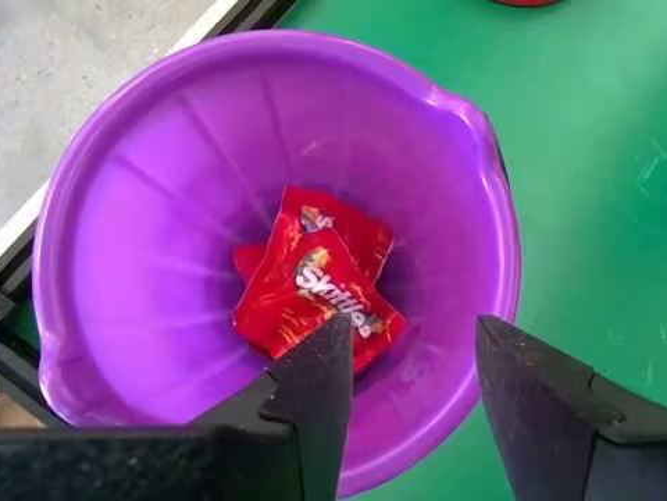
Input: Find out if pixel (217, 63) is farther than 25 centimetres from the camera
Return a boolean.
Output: false
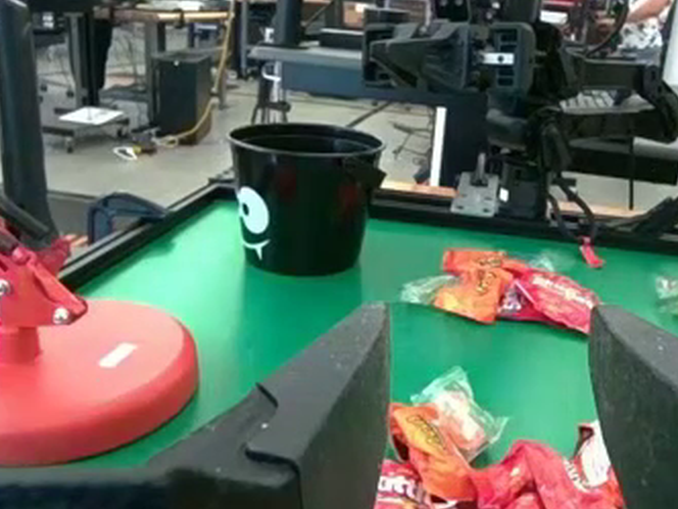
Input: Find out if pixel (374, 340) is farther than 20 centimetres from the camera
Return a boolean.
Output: false
